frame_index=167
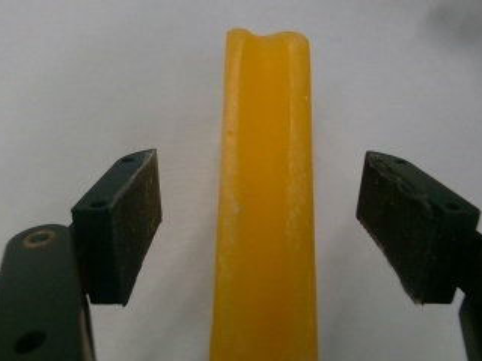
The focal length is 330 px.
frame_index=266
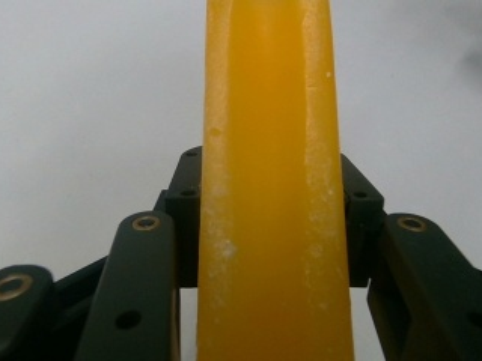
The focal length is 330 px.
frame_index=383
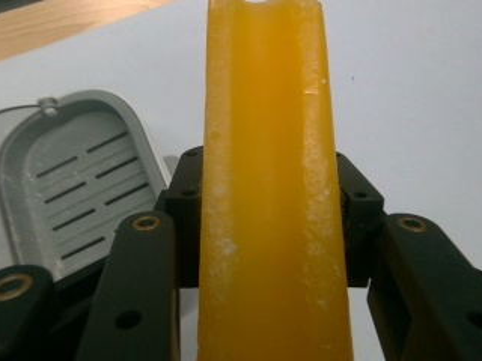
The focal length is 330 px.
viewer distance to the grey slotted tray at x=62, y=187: 176 mm
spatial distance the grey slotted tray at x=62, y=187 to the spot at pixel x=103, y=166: 25 mm
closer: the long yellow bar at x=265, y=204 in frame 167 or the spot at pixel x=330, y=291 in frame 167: the long yellow bar at x=265, y=204 in frame 167
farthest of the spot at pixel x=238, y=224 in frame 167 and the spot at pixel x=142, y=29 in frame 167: the spot at pixel x=142, y=29 in frame 167
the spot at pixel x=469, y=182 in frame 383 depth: 245 mm
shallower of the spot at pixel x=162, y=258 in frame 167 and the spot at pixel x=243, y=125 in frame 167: the spot at pixel x=243, y=125 in frame 167
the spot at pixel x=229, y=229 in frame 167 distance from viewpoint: 98 mm
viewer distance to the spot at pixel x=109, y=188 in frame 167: 81 mm
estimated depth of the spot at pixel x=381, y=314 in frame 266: 76 mm
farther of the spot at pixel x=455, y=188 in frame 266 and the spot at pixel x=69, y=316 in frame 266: the spot at pixel x=455, y=188 in frame 266
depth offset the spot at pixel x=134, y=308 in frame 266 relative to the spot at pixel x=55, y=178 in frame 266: -133 mm
